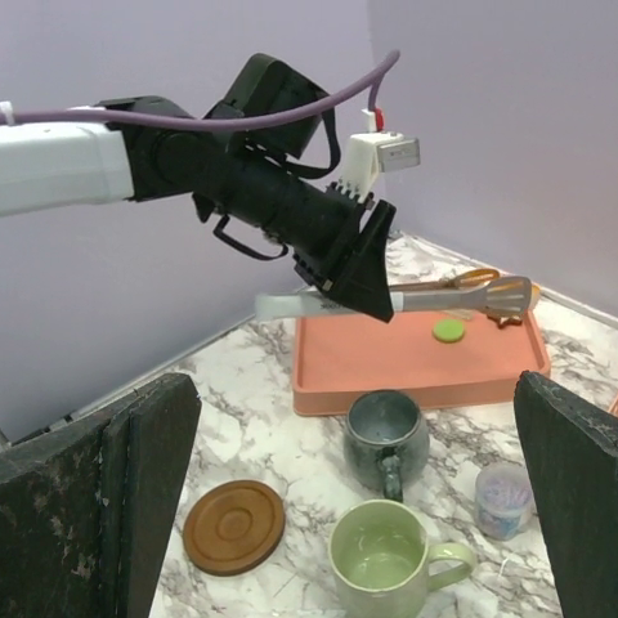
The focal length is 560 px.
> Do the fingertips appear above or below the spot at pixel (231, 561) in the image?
above
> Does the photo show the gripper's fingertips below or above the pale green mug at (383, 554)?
above
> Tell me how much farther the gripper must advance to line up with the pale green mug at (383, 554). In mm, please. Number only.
87
